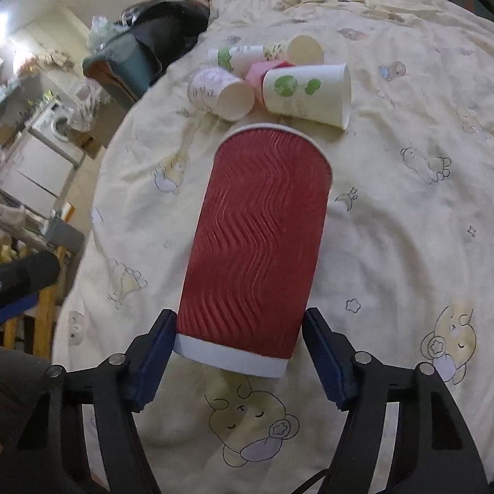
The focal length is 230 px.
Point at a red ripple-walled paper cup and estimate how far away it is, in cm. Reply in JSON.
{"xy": [252, 263], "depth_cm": 9.7}
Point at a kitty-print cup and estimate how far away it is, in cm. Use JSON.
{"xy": [315, 93], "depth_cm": 16.5}
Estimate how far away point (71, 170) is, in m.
2.01
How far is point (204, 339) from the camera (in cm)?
9.5
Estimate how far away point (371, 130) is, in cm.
18.2
